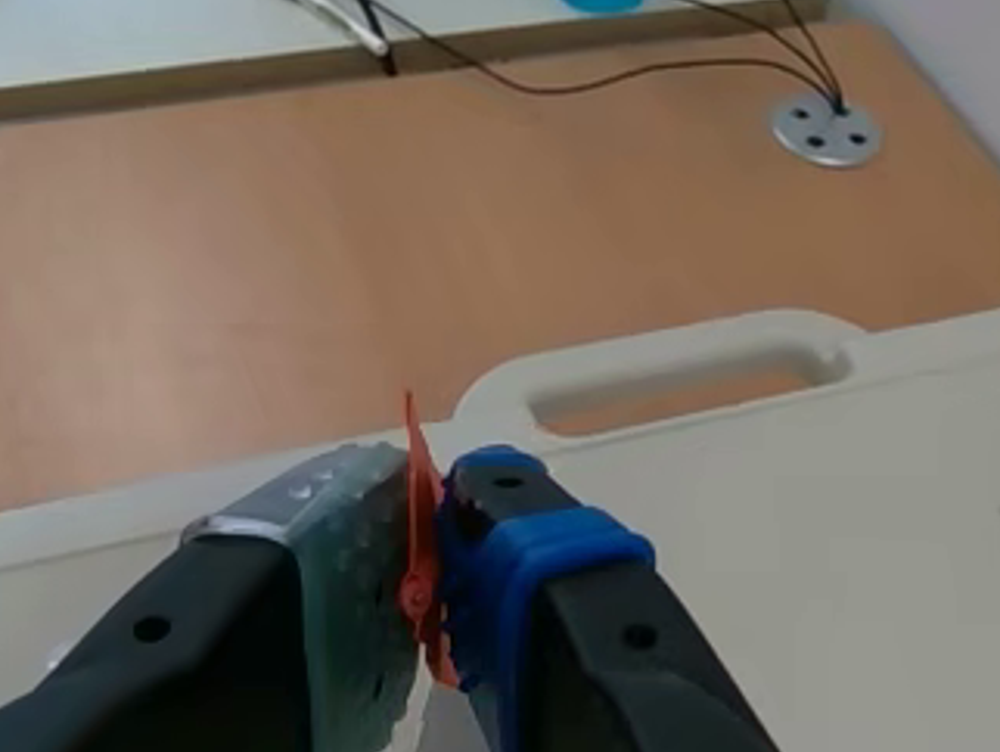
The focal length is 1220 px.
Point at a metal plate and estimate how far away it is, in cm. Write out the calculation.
Pixel: (836, 138)
Edge pixels: (780, 106), (874, 153)
Span in pixels = √((874 − 780)² + (153 − 106)²) = 105 px
True span ≈ 7.1 cm
Depth = focal length × true span / span in pixels = 1220 × 7.1 / 105 = 82.5 cm
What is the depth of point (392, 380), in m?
0.638
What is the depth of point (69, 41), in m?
0.784
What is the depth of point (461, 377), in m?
0.643
